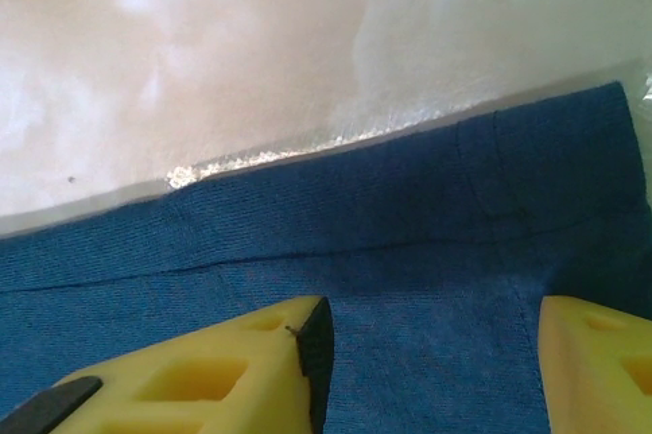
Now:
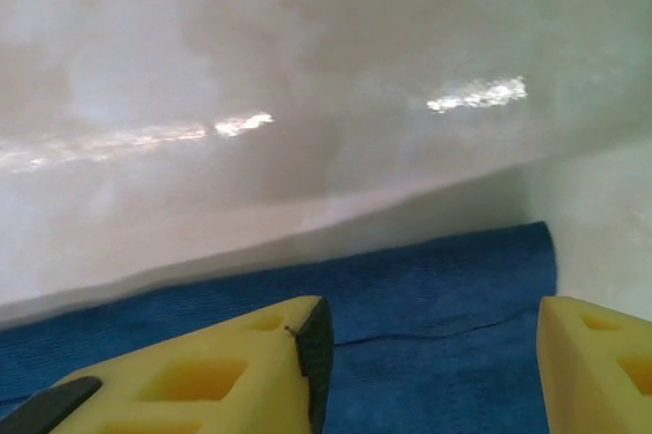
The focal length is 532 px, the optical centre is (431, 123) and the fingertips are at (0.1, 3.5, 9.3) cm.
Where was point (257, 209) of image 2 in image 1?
[288, 96]
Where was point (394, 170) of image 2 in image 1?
[428, 36]
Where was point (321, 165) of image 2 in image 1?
[347, 38]
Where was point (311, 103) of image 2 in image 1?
out of view
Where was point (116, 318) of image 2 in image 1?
[164, 208]
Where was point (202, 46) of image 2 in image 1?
out of view
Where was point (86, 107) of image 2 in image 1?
[129, 0]
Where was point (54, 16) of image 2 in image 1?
out of view
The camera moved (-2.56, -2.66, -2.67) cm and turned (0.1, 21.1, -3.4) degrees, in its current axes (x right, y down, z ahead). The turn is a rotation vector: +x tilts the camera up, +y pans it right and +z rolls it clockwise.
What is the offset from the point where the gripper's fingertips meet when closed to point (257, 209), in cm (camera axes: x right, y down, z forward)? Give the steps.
Match in image 1: (288, 96)
Lens distortion: small
With the camera's turn undone = (288, 96) rotated by (-0.1, -21.1, 3.4) degrees = (45, 75)
Parallax in x = 45 - 257 = -212 px
Pixels from centre = 45 - 431 = -386 px
Depth = (focal length · move right - pixels from centre · move ahead) / parallax = (532 · (-2.56) - (-386) · (-2.67)) / (-212) = (-1361.92 - 1030.62) / (-212) = -2392.54 / (-212) = 11.3 cm
Right of the camera = (x - centre x) · depth / focal length = (257 - 431) · 11.3 / 532 = -3.7 cm
Down from the camera = (y - centre y) · depth / focal length = (209 - 123) · 11.3 / 532 = 1.8 cm
Offset = (right, down, depth) - fingertips = (-3.7, 1.8, 11.3) - (0.1, 3.5, 9.3) = (-3.8, -1.7, 2.0) cm
Between the fingers? no
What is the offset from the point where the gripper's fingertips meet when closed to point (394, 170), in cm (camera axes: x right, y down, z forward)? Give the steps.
Match in image 1: (428, 36)
Lens distortion: small
With the camera's turn undone = (428, 36) rotated by (-0.1, -21.1, 3.4) degrees = (228, 25)
Parallax in x = 228 - 394 = -166 px
Pixels from centre = 228 - 431 = -203 px
Depth = (focal length · move right - pixels from centre · move ahead) / parallax = (532 · (-2.56) - (-203) · (-2.67)) / (-166) = (-1361.92 - 542.01) / (-166) = -1903.93 / (-166) = 11.5 cm
Right of the camera = (x - centre x) · depth / focal length = (394 - 431) · 11.5 / 532 = -0.8 cm
Down from the camera = (y - centre y) · depth / focal length = (170 - 123) · 11.5 / 532 = 1.0 cm
Offset = (right, down, depth) - fingertips = (-0.8, 1.0, 11.5) - (0.1, 3.5, 9.3) = (-0.9, -2.5, 2.2) cm
Between the fingers? no
